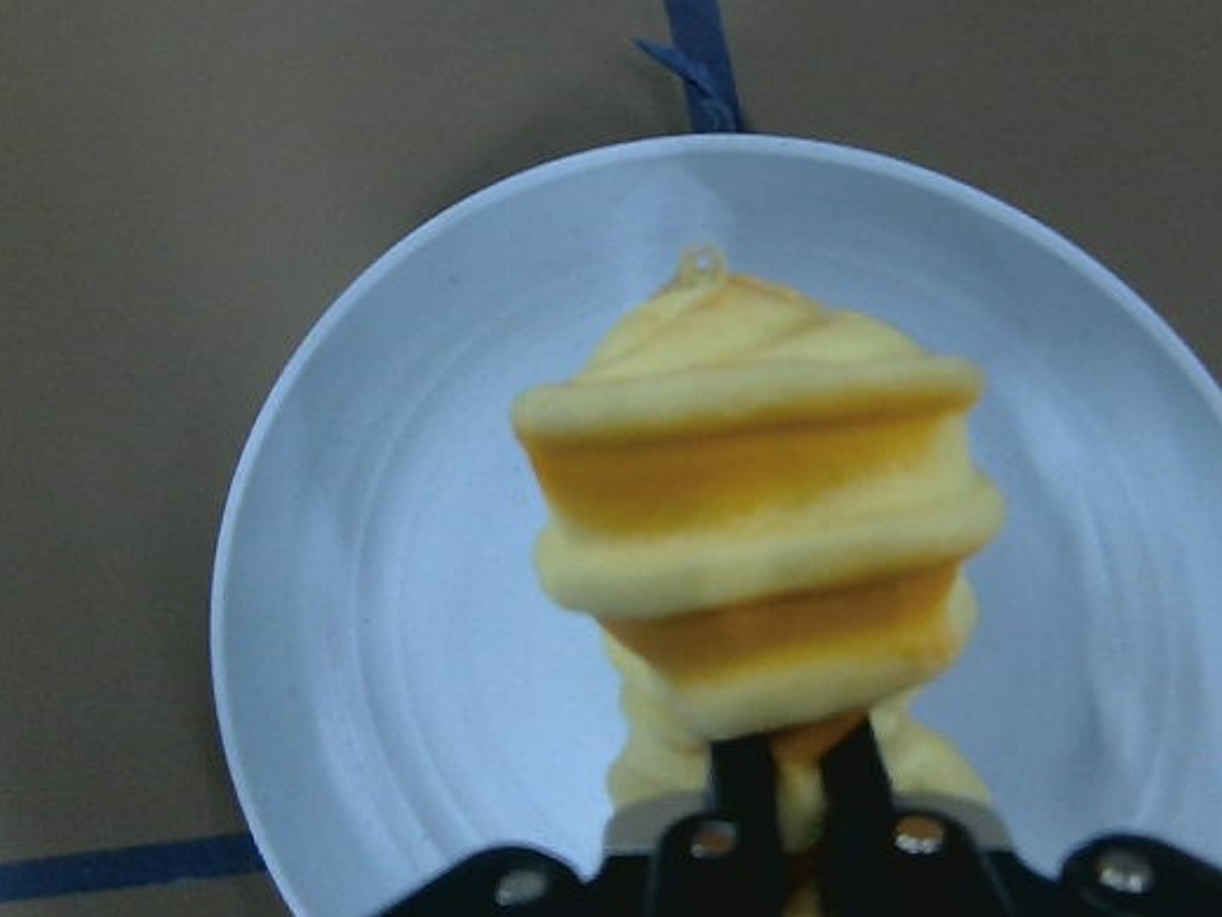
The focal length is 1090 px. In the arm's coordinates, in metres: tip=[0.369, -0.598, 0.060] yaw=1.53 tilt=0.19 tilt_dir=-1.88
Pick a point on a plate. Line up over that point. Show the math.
Plate: at (419, 713)
Where the gripper would land: (817, 622)
Error right in the picture ≈ -0.085 m
Error up in the picture ≈ -0.021 m
Picture right, in the arm's axes = (cos(yaw), sin(yaw)) = (cos(1.53), sin(1.53)) = (0.041, 0.999)
Picture up, in the arm's axes = (-sin(yaw), cos(yaw)) = (-0.999, 0.041)
Move = error right * picture right + error up * picture up = -0.085 * (0.041, 0.999) + (-0.021) * (-0.999, 0.041) = (0.017, -0.086) m
Target = tip + move = (0.369, -0.598) + (0.017, -0.086) = (0.386, -0.684) m
Distance to move = sqrt(0.017^2 + (-0.086)^2) = 0.088 m
Lined up before the move (within 0.02 m)? 0.088 >= 0.02, so no
